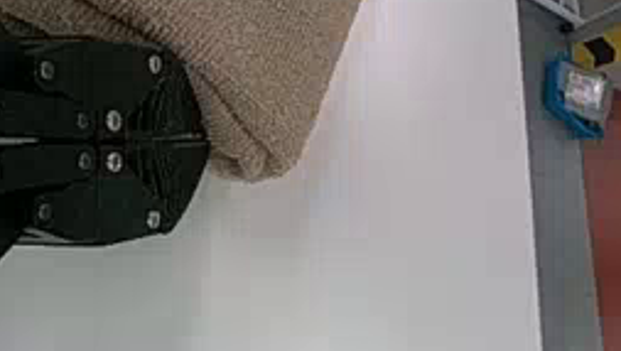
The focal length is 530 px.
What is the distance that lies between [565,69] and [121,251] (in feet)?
6.381

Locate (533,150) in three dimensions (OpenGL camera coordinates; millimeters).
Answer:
(789, 85, -1792)

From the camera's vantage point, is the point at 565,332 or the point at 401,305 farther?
the point at 565,332

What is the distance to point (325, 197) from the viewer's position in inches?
10.46

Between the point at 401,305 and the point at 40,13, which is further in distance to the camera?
the point at 401,305

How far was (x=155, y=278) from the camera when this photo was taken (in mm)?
218

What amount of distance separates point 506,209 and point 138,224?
0.241 meters

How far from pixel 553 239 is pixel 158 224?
6.016 feet

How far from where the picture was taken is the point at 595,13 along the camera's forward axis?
190.6 centimetres

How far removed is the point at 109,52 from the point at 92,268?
0.274ft

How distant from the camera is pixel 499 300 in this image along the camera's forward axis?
31.8cm

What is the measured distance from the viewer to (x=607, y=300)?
6.321 ft

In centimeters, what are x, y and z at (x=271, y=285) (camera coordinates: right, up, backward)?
(-1.6, -4.8, -24.4)

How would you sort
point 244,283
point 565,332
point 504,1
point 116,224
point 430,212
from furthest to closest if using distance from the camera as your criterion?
point 565,332, point 504,1, point 430,212, point 244,283, point 116,224

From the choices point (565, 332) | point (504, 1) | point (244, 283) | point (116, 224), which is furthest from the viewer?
point (565, 332)

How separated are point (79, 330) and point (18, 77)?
9.6 cm

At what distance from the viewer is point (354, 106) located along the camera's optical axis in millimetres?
285

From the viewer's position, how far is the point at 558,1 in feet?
6.193

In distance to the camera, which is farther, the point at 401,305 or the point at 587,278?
the point at 587,278

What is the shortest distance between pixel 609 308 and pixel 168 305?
2.133 meters

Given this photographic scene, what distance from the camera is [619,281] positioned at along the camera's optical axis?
1.996 metres

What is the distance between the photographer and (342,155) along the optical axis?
276 millimetres

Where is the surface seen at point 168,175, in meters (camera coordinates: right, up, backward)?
(-0.047, 0.000, -0.188)
